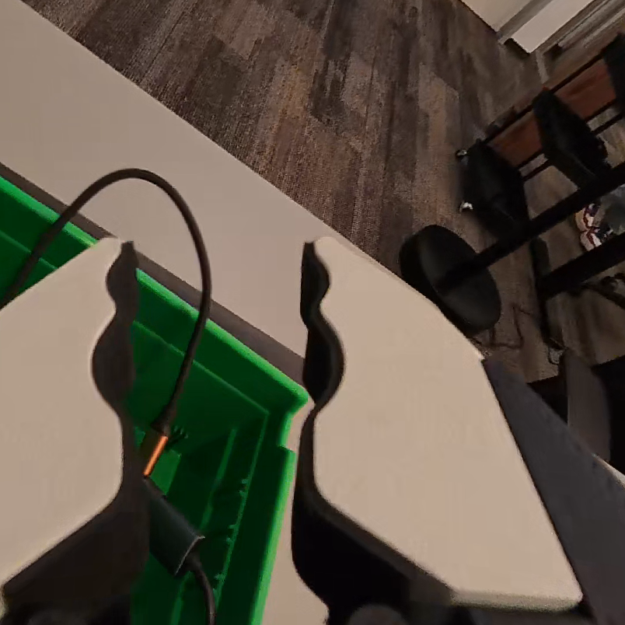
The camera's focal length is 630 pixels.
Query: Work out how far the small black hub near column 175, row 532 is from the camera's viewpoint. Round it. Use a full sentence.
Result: The camera depth at the small black hub near column 175, row 532 is 0.26 metres.
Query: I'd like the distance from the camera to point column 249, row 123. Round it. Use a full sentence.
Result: From the look of it, point column 249, row 123 is 1.84 metres from the camera.
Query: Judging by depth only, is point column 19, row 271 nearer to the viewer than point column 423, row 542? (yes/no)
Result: no
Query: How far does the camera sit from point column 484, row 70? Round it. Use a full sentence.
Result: The estimated depth of point column 484, row 70 from the camera is 3.45 metres.
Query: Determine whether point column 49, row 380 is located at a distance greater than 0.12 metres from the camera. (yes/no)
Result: no
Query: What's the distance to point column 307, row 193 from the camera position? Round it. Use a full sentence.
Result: Measured from the camera, point column 307, row 193 is 1.86 metres away.
